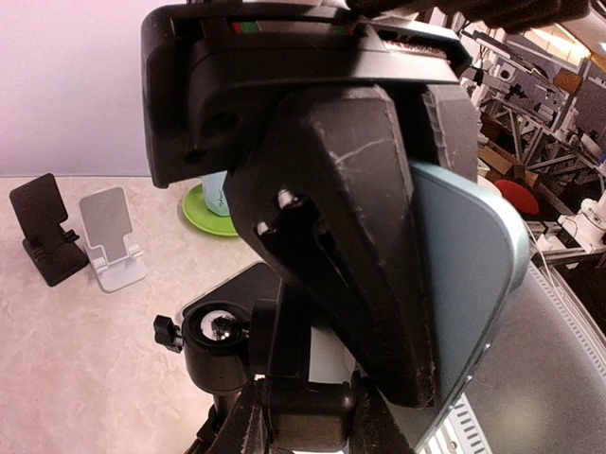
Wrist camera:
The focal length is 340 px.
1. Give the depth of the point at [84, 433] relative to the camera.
Approximately 0.233 m.
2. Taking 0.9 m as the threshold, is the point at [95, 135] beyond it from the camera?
No.
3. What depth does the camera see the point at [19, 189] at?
That's 0.303 m.
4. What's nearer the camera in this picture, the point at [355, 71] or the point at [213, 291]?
The point at [355, 71] is nearer the lens.
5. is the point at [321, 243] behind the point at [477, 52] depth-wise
No.
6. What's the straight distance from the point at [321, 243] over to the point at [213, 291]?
I'd say 0.335 m.
